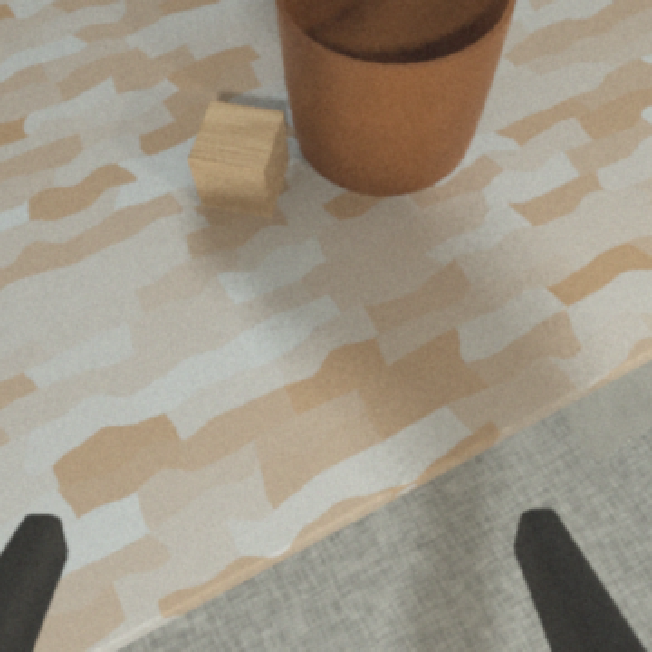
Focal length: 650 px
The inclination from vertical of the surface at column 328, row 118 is 2°.
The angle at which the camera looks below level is 65°.
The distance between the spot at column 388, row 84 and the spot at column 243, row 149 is 100 millimeters.
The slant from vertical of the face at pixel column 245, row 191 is 0°.
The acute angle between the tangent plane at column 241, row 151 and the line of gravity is 90°.
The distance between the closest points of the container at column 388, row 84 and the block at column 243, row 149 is 7 millimeters.
